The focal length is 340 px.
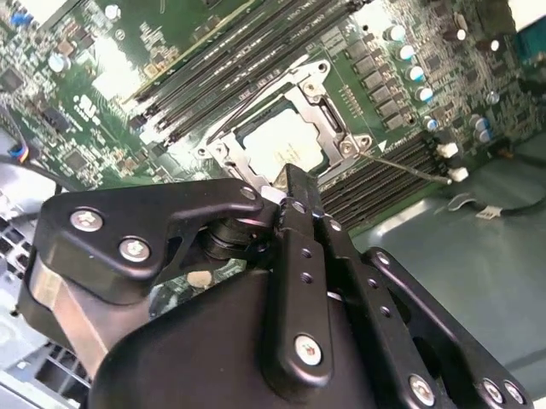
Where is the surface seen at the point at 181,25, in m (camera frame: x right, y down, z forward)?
(-0.053, -0.104, 0.196)

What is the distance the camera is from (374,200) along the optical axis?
0.25 meters

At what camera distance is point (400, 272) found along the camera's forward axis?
115 millimetres

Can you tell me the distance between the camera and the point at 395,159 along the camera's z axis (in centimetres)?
23.4

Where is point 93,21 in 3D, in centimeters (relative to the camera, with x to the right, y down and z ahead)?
(-10.4, -10.6, 19.4)

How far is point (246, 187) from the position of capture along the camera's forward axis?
11.5 cm

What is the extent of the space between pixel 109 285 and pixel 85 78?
0.19 m

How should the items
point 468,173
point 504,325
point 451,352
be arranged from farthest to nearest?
point 468,173 → point 504,325 → point 451,352

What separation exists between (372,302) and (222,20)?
0.591 ft

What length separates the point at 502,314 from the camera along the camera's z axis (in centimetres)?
15.5

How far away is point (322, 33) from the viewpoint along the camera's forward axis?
0.651ft

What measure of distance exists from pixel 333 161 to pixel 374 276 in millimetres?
139

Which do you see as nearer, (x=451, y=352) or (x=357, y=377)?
(x=357, y=377)

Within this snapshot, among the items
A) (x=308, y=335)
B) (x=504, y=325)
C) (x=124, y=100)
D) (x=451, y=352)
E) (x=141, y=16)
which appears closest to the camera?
(x=308, y=335)

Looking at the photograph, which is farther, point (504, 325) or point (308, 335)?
point (504, 325)

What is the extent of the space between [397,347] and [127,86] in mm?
209

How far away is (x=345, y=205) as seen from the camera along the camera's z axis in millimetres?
249

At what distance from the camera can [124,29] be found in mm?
196

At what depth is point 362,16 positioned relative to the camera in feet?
0.64

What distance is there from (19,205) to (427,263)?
299 mm

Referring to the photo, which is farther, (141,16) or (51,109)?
(51,109)

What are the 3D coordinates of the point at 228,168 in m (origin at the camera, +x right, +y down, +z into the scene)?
(-0.030, -0.024, 0.231)

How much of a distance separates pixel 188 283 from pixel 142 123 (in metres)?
0.14
